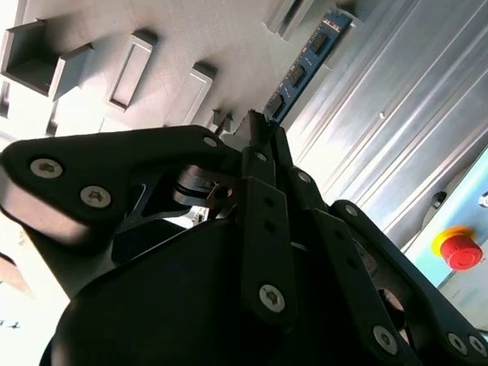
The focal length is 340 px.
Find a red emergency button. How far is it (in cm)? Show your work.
Pixel: (461, 252)
Opposite edges: (451, 238), (472, 267)
Apparent span = sqrt((472 - 451)^2 + (267 - 238)^2) = 36 px
True span: about 2.9 cm
Distance from the camera = focal length * true span / apparent span = 340 * 2.9 / 36 = 27.4 cm
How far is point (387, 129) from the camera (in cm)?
27.9
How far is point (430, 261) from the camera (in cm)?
30.0
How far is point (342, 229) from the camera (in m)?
0.098
